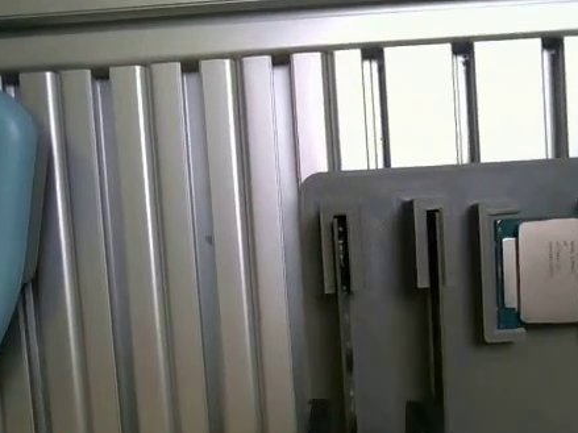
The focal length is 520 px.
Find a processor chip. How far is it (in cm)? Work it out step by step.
Position in the image: (562, 252)
Opposite edges: (563, 219), (565, 322)
Apparent size = sqrt((565 - 563)^2 + (322 - 219)^2) = 103 px
True size ≈ 4.2 cm
Depth = focal length * true size / apparent size = 520 * 4.2 / 103 = 21.2 cm
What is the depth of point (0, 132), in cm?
19.4
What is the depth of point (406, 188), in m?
0.23
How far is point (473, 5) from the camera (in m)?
0.23
